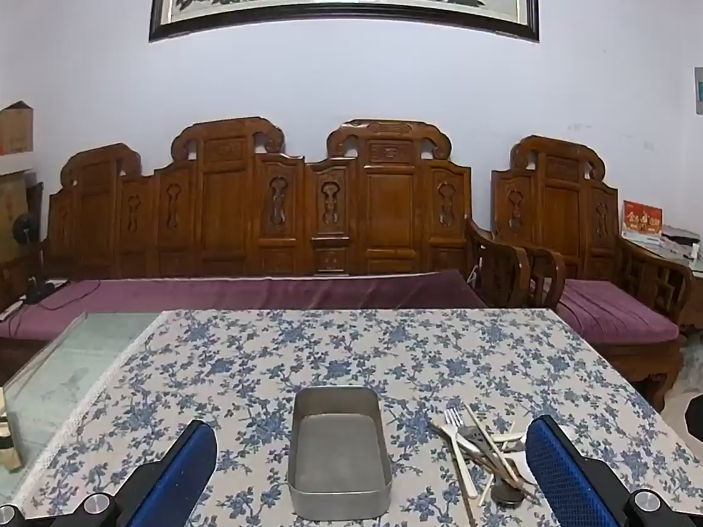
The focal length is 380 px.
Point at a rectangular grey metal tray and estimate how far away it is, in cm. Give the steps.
Pixel: (338, 456)
Opposite edges: (289, 453), (387, 453)
Apparent size = 387 − 289 = 98 px
True size ≈ 13.7 cm
Distance = focal length × true size ÷ apparent size = 380 × 13.7 ÷ 98 = 53.1 cm
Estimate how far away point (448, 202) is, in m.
1.560
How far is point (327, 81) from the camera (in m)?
1.403
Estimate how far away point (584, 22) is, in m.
1.269
